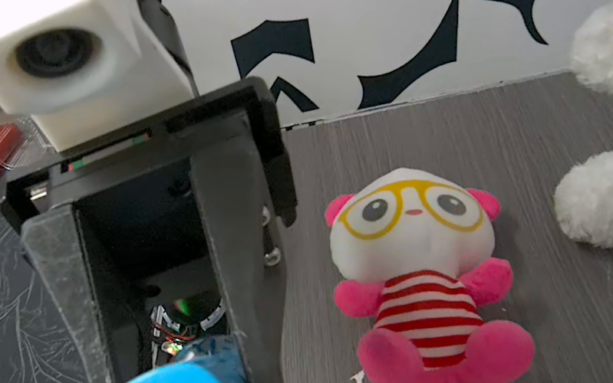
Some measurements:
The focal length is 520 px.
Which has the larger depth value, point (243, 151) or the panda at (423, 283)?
panda at (423, 283)
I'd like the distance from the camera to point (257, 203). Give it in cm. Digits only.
15.6
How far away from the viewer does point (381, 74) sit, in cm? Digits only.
73.0
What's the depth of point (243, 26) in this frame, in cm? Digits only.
67.3
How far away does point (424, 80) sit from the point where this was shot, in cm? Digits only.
74.1
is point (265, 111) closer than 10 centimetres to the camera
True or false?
false
